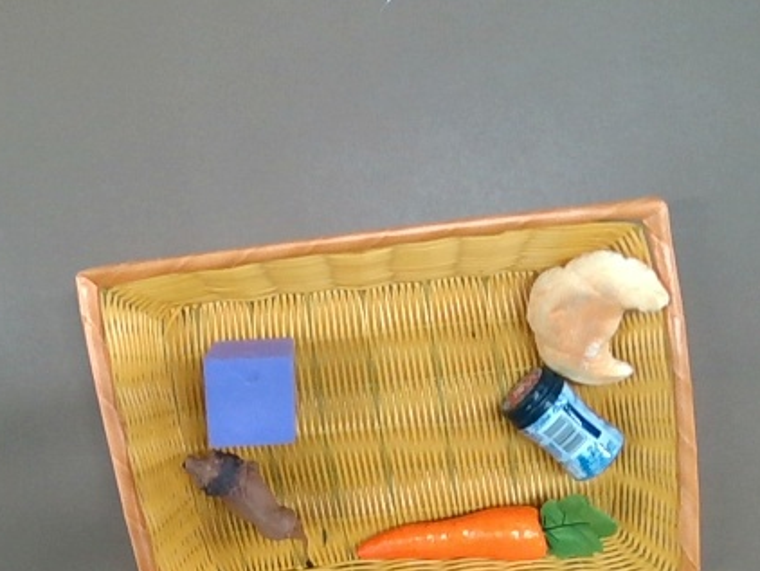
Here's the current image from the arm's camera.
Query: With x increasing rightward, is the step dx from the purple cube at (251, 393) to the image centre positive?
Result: Yes.
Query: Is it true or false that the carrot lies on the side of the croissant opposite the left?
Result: False.
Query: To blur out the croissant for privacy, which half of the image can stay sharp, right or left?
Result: Left.
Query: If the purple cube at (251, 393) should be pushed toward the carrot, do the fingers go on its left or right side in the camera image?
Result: Left.
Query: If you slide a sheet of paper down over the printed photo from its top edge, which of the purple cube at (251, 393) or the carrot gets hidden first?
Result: The purple cube.
